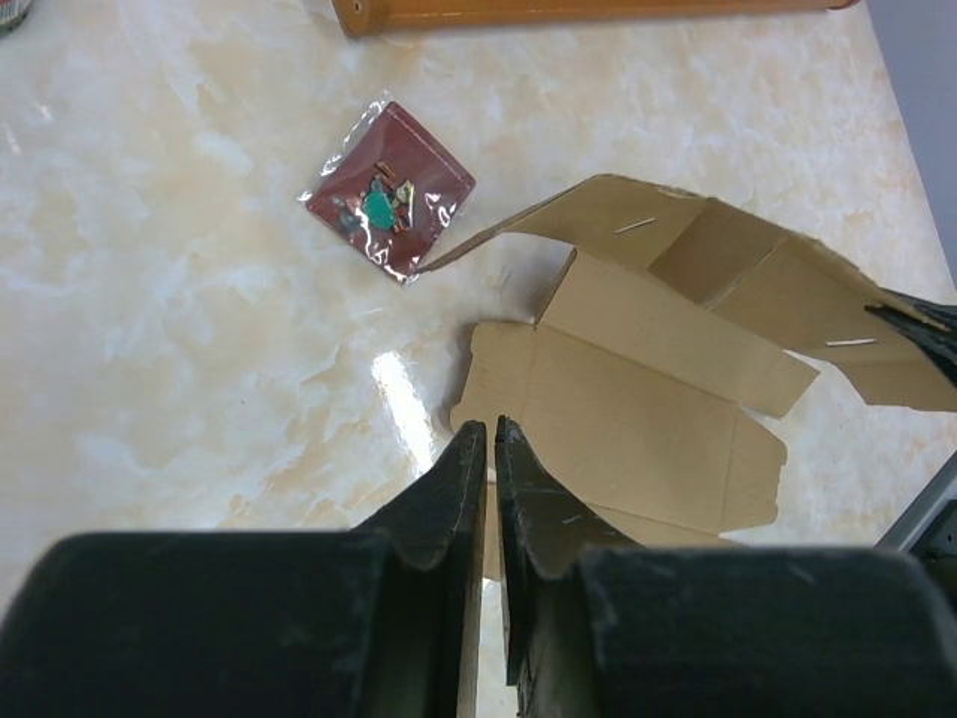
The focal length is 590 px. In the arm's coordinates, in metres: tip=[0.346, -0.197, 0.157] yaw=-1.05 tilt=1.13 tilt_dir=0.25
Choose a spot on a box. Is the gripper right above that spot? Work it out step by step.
Box: at (676, 310)
Spot straight below the gripper: (340, 451)
Offset right in the image: about 0.201 m
Offset up in the image: about 0.089 m
Image right, in the arm's axes = (cos(yaw), sin(yaw)) = (cos(-1.05), sin(-1.05)) = (0.498, -0.867)
Image up, in the arm's axes = (-sin(yaw), cos(yaw)) = (0.867, 0.498)
Move = offset right * image right + offset up * image up = 0.201 * (0.498, -0.867) + 0.089 * (0.867, 0.498) = (0.177, -0.130) m
New position = tip + move = (0.346, -0.197) + (0.177, -0.130) = (0.523, -0.327) m
Distance to move = sqrt(0.177^2 + (-0.130)^2) = 0.220 m
Lined up (within 0.02 m)? 0.220 >= 0.02, so no
